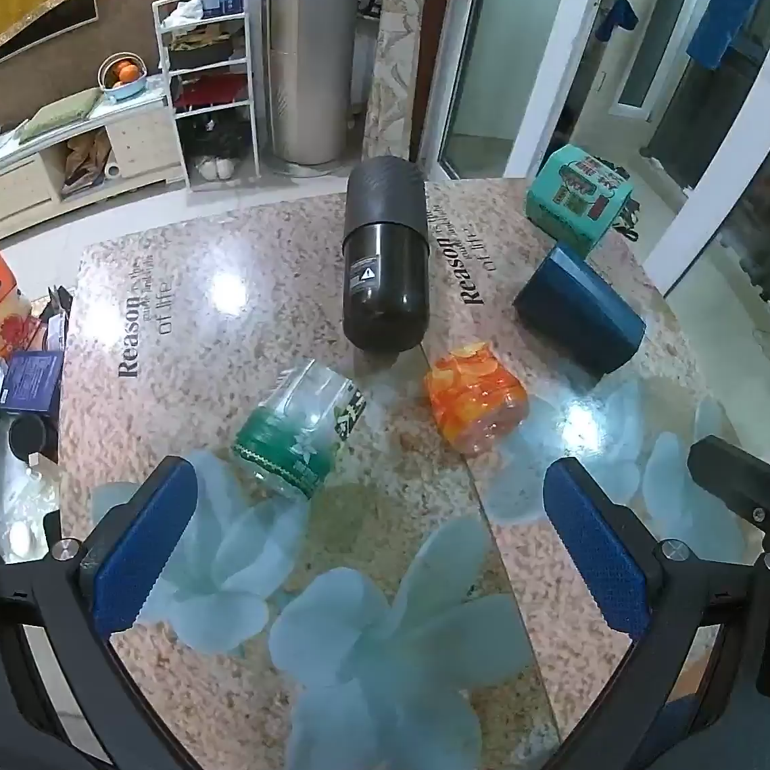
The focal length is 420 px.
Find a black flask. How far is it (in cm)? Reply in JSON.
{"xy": [387, 247], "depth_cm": 31.2}
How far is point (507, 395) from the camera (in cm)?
26.0
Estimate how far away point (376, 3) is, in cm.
124.1
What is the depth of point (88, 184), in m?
1.40
